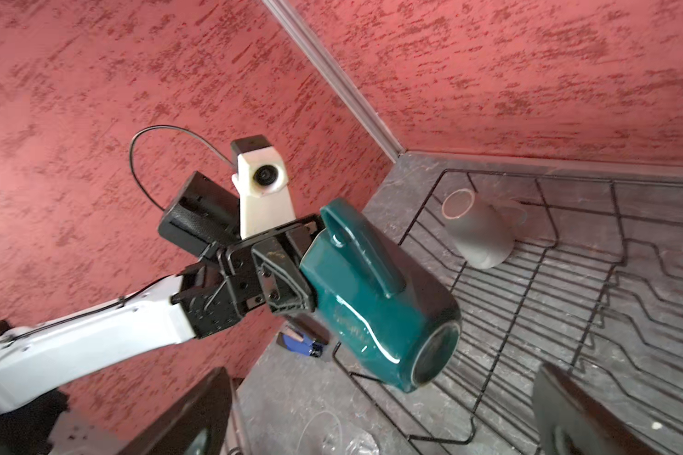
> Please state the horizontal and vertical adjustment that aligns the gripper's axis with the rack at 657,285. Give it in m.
Right 0.321 m and down 0.145 m.
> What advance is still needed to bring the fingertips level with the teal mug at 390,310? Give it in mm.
Around 82 mm.
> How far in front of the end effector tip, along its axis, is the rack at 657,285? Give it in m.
Around 0.212 m.
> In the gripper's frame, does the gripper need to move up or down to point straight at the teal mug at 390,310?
Down.
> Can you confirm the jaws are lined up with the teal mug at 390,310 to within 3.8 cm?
No.
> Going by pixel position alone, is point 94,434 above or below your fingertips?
Below.
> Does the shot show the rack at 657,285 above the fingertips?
Yes.
